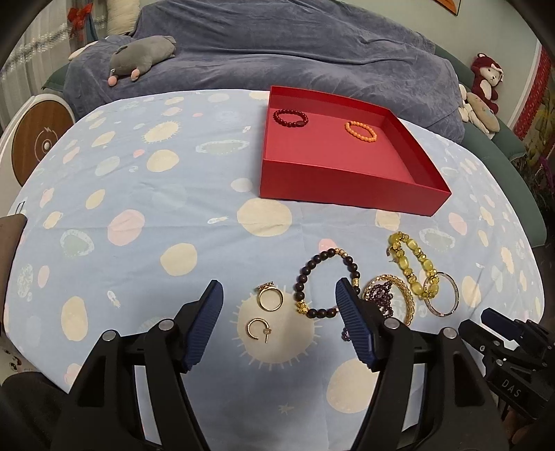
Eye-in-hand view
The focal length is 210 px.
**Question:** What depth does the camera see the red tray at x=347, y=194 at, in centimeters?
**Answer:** approx. 21.6 centimeters

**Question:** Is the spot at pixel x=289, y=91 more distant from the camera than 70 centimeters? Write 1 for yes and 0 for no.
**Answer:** 0

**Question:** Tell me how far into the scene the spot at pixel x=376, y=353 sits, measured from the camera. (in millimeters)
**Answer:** approx. 61 millimeters

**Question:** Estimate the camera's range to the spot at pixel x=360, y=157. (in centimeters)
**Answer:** approx. 29.5 centimeters

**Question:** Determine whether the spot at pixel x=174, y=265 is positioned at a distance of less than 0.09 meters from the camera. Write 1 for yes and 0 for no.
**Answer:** 0

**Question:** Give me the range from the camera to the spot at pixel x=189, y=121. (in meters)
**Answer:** approx. 0.309 meters

